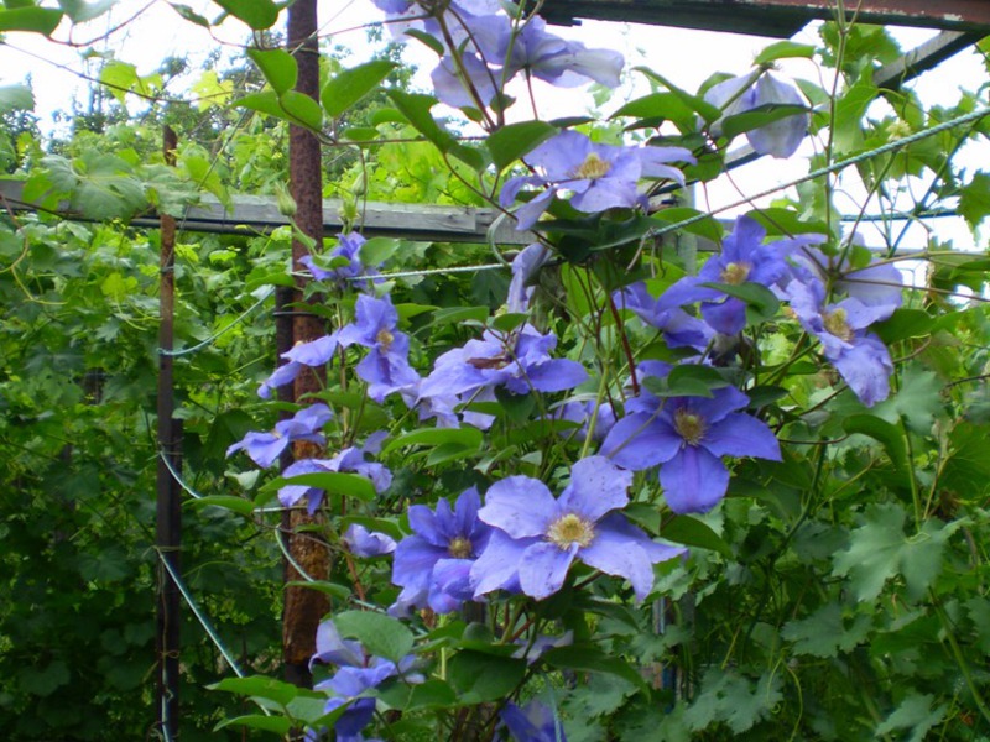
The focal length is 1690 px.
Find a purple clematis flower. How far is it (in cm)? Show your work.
Pixel: (564, 533)
Endpoints: (490, 541), (683, 550)
Apparent size = √((683 - 490)² + (550 - 541)²) = 193 px
Physical size ≈ 12.7 cm
Distance from the camera = focal length · physical size / apparent size = 1690 · 12.7 / 193 = 111.2 cm
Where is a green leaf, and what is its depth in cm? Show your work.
Pixel: (892, 552)
Endpoints: (833, 568), (965, 522)
Apparent size = √((965 - 833)² + (568 - 522)²) = 140 px
Physical size ≈ 11.0 cm
Distance from the camera = focal length · physical size / apparent size = 1690 · 11.0 / 140 = 132.8 cm
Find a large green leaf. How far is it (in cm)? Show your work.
Pixel: (375, 633)
Endpoints: (334, 616), (411, 648)
Apparent size = √((411 - 334)² + (648 - 616)²) = 83 px
Physical size ≈ 5.5 cm
Distance from the camera = focal length · physical size / apparent size = 1690 · 5.5 / 83 = 112.0 cm
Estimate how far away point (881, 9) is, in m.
1.727
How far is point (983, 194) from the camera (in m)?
1.407
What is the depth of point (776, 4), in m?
1.653
